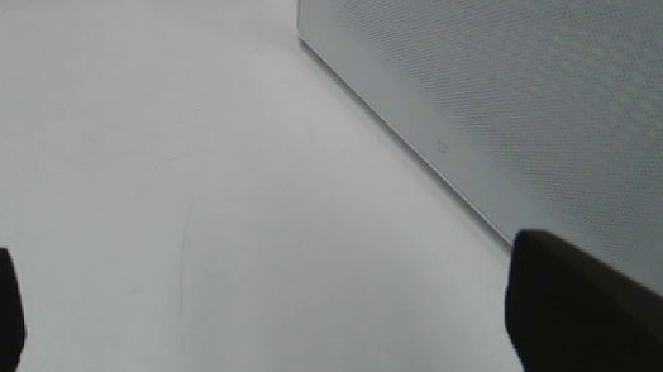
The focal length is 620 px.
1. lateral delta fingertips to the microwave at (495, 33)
right by 130 millimeters
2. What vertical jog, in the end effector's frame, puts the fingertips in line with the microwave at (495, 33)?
up by 7 millimeters
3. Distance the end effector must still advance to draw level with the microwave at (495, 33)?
243 millimeters
